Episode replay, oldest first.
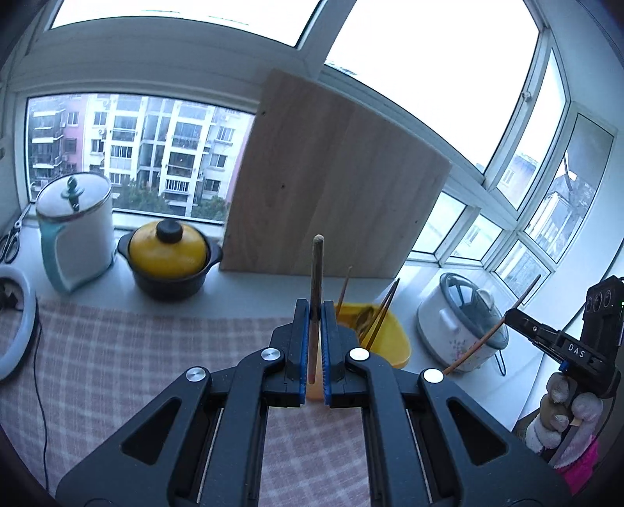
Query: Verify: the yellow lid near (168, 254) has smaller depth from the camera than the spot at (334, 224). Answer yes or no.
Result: yes
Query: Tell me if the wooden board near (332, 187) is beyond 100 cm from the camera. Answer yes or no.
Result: no
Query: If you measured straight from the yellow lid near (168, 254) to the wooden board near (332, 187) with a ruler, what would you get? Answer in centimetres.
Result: 33.9
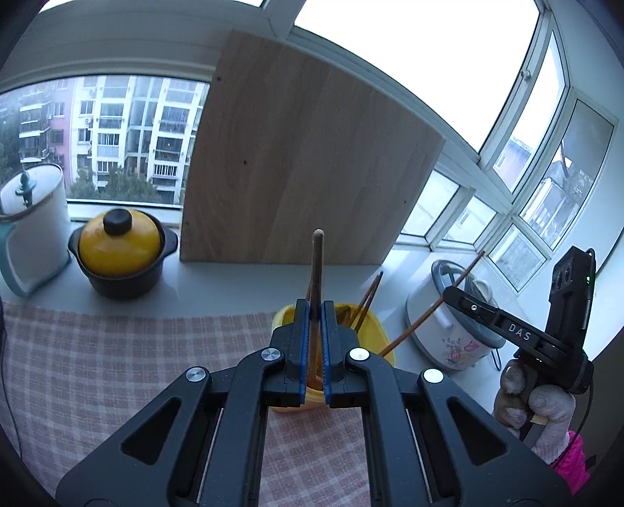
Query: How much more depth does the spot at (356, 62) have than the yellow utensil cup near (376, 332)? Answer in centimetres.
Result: 8.7
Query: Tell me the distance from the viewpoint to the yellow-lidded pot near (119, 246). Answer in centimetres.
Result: 26.0
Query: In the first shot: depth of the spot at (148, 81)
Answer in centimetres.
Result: 26.5
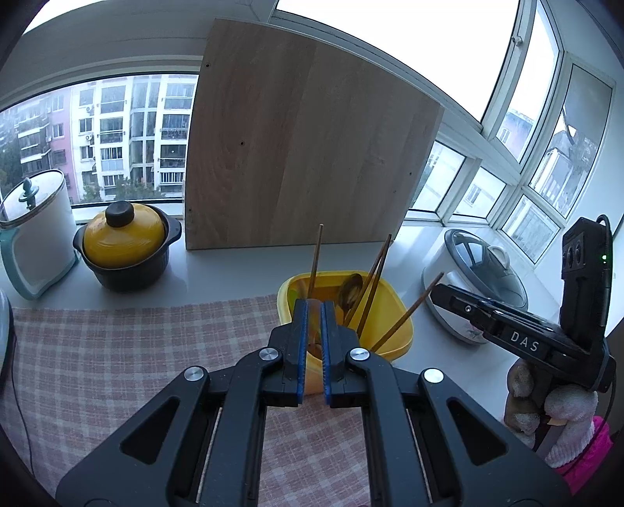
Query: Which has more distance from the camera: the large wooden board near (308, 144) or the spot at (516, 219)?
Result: spot at (516, 219)
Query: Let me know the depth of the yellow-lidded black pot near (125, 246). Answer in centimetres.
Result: 26.2
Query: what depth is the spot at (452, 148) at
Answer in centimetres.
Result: 69.3
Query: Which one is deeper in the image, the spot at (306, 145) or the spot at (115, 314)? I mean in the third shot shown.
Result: spot at (306, 145)
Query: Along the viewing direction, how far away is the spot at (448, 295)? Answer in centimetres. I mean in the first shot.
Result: 49.2
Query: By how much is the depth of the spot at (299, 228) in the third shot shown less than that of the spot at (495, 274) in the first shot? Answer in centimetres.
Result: 86.5
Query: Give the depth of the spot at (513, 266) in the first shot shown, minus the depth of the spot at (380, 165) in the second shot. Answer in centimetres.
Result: 79.5
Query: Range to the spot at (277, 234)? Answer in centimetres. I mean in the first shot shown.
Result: 49.9
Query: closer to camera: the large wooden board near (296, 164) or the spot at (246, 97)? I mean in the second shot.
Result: spot at (246, 97)
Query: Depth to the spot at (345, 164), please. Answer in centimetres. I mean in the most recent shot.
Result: 46.0
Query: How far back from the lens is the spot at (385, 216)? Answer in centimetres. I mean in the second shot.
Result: 58.2
